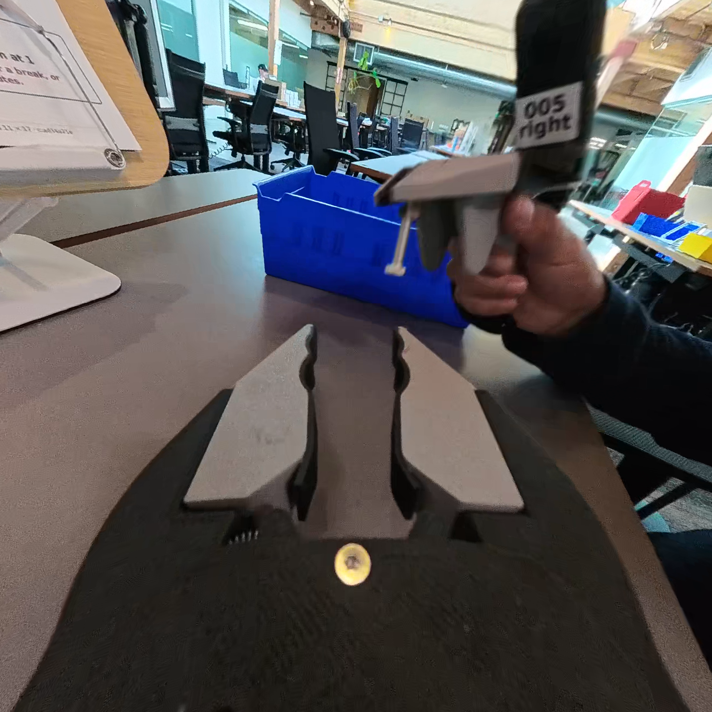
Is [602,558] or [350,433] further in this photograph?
[350,433]

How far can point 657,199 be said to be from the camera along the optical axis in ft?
7.551

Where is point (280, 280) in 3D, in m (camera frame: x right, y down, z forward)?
(-0.094, -0.095, 0.375)

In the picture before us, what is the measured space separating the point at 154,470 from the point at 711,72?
294.21 inches

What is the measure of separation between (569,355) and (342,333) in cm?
20.7

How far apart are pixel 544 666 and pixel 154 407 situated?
228 millimetres

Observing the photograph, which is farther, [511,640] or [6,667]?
[6,667]

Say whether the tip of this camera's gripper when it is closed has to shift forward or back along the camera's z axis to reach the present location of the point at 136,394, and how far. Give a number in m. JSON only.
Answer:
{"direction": "forward", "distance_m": 0.054}

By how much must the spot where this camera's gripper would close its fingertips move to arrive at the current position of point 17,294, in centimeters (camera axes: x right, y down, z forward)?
(-28.3, -3.7, 9.8)

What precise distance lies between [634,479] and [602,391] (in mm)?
257

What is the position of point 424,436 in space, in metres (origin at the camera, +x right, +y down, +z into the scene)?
(0.018, 0.021, 0.078)

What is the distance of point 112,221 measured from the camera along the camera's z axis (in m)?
0.401

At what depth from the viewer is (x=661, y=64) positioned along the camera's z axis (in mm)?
4600

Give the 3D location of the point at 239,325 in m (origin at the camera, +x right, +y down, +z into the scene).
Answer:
(-0.113, -0.030, 0.289)

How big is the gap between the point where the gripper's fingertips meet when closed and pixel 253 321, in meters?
0.180

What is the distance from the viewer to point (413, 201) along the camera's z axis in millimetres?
147

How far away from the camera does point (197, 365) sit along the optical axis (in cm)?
23.8

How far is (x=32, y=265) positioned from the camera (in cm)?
28.5

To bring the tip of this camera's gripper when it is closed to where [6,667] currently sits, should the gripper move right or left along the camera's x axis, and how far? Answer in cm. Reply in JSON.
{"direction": "left", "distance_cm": 12.6}

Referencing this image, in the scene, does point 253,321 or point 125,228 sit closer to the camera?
point 253,321

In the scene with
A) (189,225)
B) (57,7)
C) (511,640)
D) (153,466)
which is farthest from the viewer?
(189,225)

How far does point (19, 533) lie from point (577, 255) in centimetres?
34.2

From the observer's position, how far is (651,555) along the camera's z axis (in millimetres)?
194

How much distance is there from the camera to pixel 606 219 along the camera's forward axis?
249.6 cm

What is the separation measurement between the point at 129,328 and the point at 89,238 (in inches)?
7.81

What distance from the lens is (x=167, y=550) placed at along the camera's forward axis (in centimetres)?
5.5

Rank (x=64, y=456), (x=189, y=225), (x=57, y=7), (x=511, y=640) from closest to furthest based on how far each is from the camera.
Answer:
1. (x=511, y=640)
2. (x=64, y=456)
3. (x=57, y=7)
4. (x=189, y=225)
